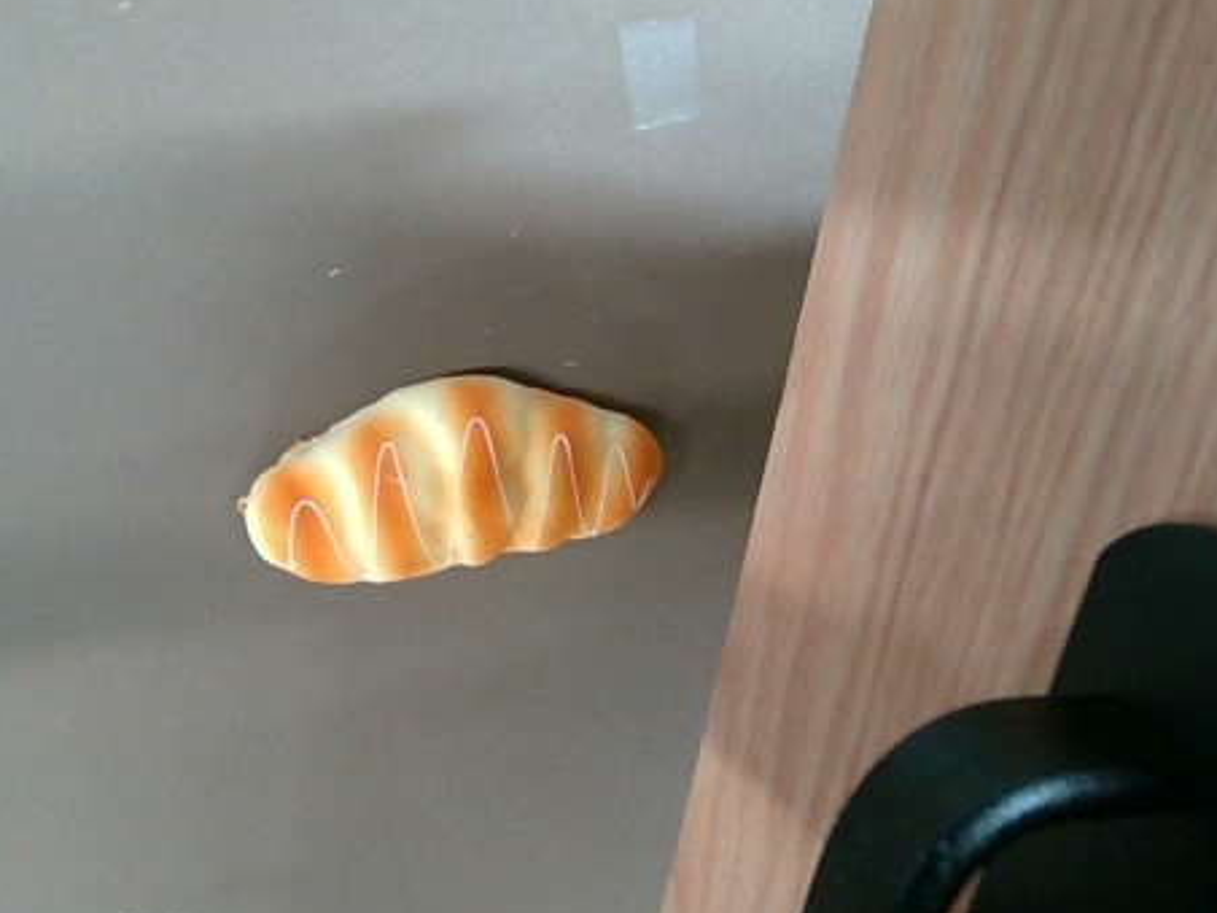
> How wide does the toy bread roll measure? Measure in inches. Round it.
2 inches
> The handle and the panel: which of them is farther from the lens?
the panel
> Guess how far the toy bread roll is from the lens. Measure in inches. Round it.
13 inches
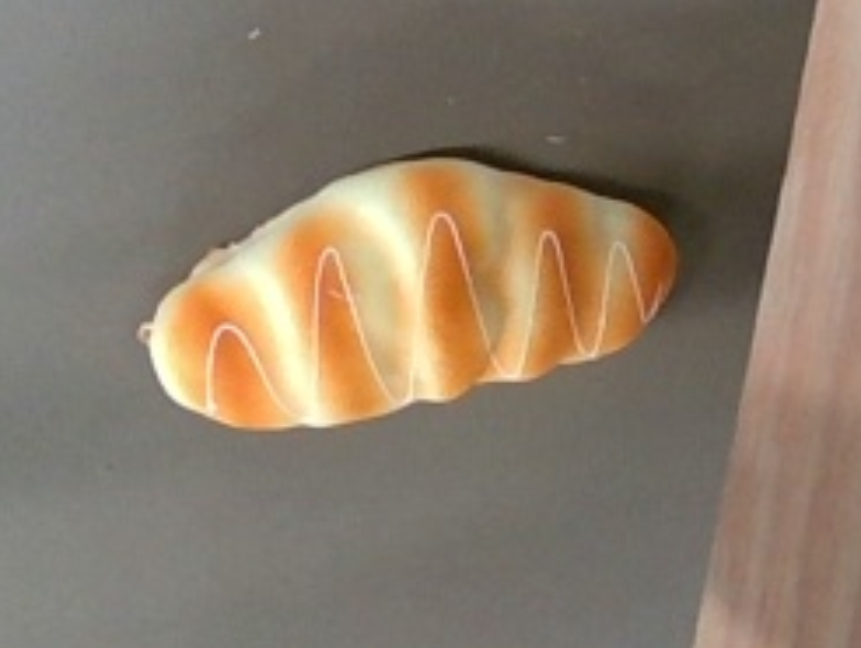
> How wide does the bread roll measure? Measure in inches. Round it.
2 inches
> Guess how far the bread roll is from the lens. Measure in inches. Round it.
13 inches
